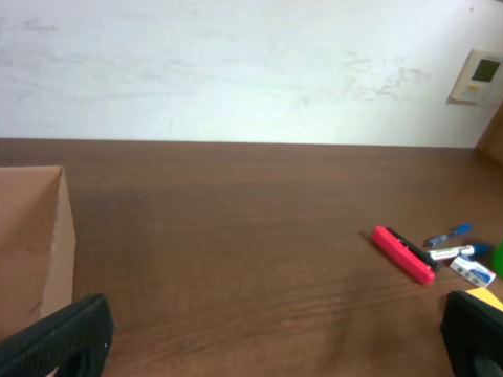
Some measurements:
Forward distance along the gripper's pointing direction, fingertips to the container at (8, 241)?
Approx. 21.1 cm.
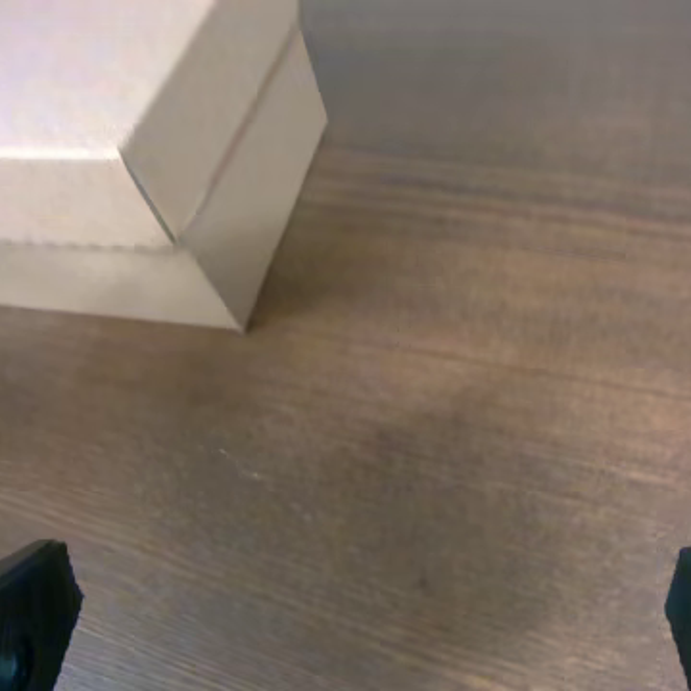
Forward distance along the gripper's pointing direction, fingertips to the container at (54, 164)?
Approx. 12.2 cm.
